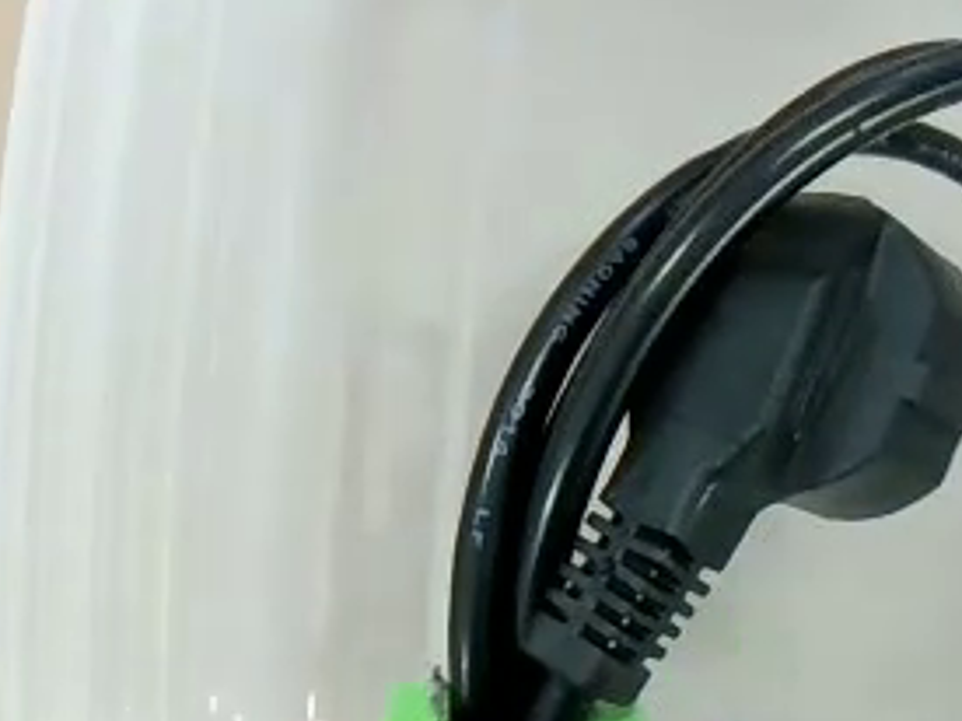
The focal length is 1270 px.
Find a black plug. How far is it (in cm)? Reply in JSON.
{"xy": [816, 379], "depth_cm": 13.0}
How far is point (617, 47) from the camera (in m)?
0.23
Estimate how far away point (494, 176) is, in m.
0.23
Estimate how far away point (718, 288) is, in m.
0.13
